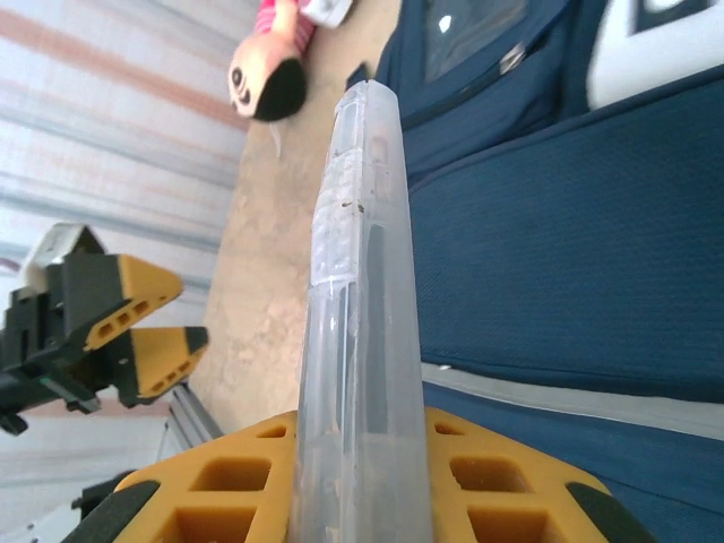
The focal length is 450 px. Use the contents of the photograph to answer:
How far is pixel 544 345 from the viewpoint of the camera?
6.62 inches

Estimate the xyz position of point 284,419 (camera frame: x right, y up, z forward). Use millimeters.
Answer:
(-14, -28, 83)

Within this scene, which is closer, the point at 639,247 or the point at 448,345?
the point at 639,247

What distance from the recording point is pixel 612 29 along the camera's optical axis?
0.586ft

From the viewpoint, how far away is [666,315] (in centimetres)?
13.9

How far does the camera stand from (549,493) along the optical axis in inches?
2.35

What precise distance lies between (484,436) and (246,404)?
0.513 m

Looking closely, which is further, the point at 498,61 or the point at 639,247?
the point at 498,61

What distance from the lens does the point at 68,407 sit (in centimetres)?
30.0

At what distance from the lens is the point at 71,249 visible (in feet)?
1.052

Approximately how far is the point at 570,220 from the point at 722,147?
5.1 cm

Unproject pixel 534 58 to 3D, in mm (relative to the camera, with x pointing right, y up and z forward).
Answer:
(81, 98, 206)

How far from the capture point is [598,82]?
177 mm

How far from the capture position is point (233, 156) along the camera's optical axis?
768 millimetres

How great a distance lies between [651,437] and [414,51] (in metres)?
0.260

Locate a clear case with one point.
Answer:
(360, 283)

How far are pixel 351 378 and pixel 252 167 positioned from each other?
2.152 ft

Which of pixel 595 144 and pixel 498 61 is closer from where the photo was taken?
pixel 595 144
